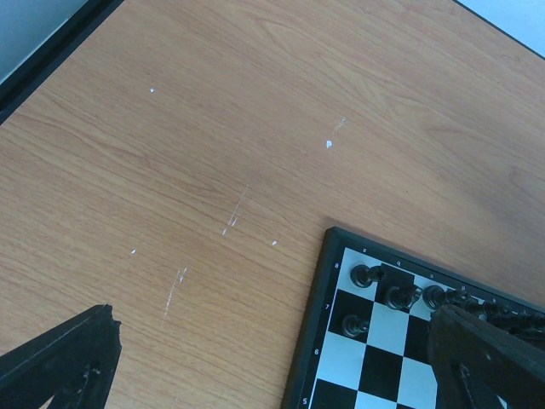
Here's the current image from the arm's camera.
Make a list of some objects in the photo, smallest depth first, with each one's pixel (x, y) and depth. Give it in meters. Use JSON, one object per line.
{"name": "black chess piece", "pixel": [353, 325], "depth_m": 0.237}
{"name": "black and white chessboard", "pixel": [387, 366], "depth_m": 0.241}
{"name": "black chess piece", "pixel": [397, 298], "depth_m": 0.247}
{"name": "black chess piece", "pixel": [362, 276], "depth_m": 0.248}
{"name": "black chess piece", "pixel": [434, 296], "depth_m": 0.259}
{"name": "black chess piece", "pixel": [490, 309], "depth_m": 0.270}

